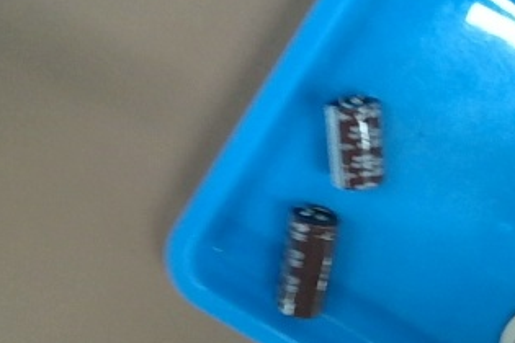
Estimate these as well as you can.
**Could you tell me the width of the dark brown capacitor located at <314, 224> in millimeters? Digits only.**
26

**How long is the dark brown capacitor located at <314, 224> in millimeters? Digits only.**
64

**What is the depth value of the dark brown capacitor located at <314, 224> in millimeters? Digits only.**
354

